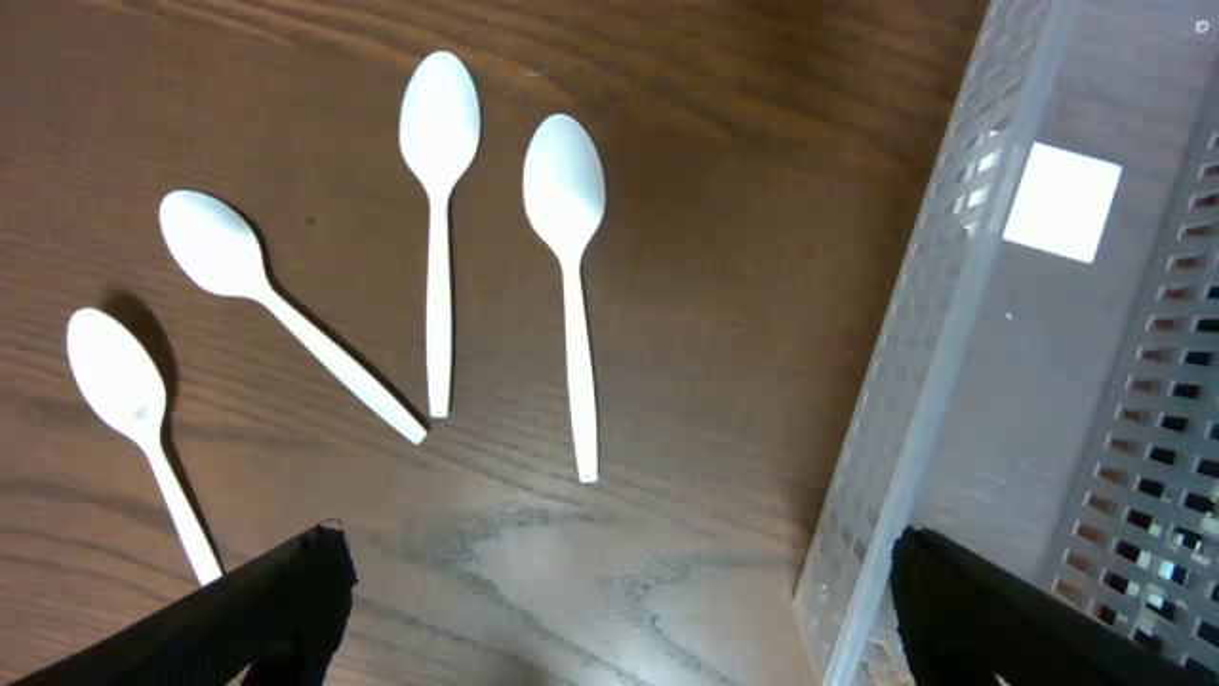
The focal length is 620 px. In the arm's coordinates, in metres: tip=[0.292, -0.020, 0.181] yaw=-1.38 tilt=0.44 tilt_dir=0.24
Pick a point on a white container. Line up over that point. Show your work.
White container: at (1031, 444)
Going straight down, the gripper lands at: (621, 410)
Error right in the image ~ 0.187 m
Error up in the image ~ -0.013 m
Image right, in the arm's axes = (cos(yaw), sin(yaw)) = (cos(-1.38), sin(-1.38)) = (0.190, -0.982)
Image up, in the arm's axes = (-sin(yaw), cos(yaw)) = (0.982, 0.190)
Move = error right * image right + error up * image up = 0.187 * (0.190, -0.982) + (-0.013) * (0.982, 0.190) = (0.023, -0.186) m
Target = tip + move = (0.292, -0.020) + (0.023, -0.186) = (0.315, -0.206) m
Length of the move = sqrt(0.023**2 + (-0.186)**2) = 0.187 m
Lined up to begin with (within 0.02 m)? 0.187 >= 0.02, so no
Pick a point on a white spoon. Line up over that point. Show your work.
White spoon: at (117, 372)
Going straight down, the gripper lands at: (621, 410)
Error right in the image ~ -0.234 m
Error up in the image ~ 0.015 m
Image right, in the arm's axes = (cos(yaw), sin(yaw)) = (cos(-1.38), sin(-1.38)) = (0.190, -0.982)
Image up, in the arm's axes = (-sin(yaw), cos(yaw)) = (0.982, 0.190)
Move = error right * image right + error up * image up = -0.234 * (0.190, -0.982) + 0.015 * (0.982, 0.190) = (-0.030, 0.233) m
Target = tip + move = (0.292, -0.020) + (-0.030, 0.233) = (0.262, 0.213) m
Length of the move = sqrt((-0.030)**2 + 0.233**2) = 0.235 m
Lined up to begin with (within 0.02 m)? 0.235 >= 0.02, so no
